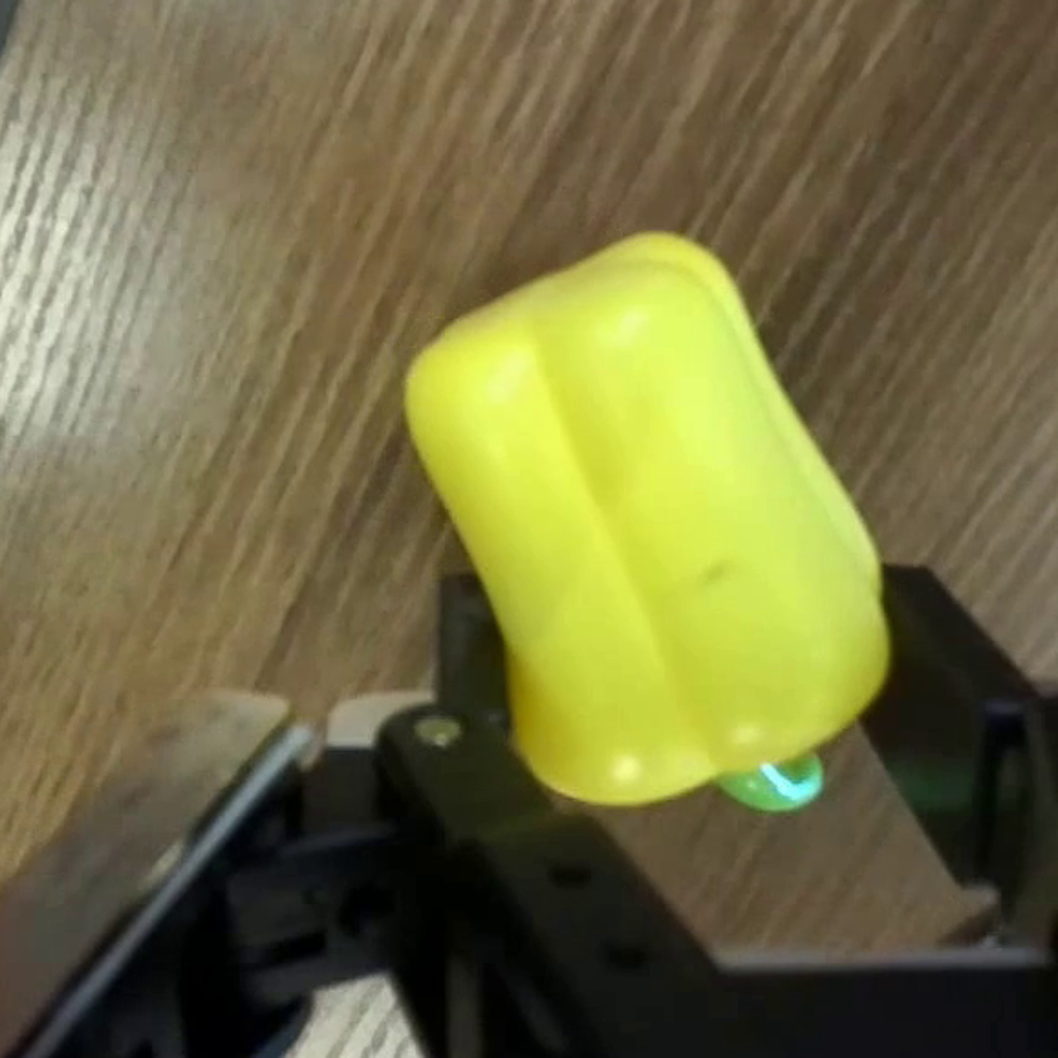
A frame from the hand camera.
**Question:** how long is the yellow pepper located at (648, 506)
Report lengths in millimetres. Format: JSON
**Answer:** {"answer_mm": 64}

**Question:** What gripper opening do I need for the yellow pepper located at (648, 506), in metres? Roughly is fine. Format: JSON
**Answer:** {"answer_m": 0.04}

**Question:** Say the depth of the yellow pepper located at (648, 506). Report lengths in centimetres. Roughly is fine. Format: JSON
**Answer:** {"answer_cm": 16}

